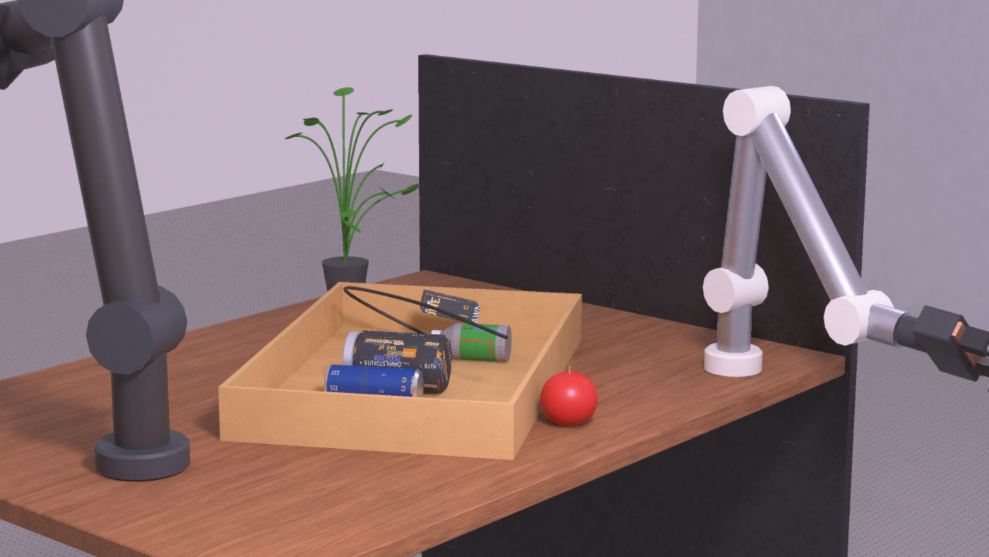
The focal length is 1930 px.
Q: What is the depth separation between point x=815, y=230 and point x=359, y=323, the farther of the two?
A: 1.5 feet
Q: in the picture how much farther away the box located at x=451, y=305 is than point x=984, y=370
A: 1.3 feet
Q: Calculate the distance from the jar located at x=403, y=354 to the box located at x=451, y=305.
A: 0.7 feet
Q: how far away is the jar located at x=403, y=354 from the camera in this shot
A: 9.0 feet
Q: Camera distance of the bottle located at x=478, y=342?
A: 9.6 feet
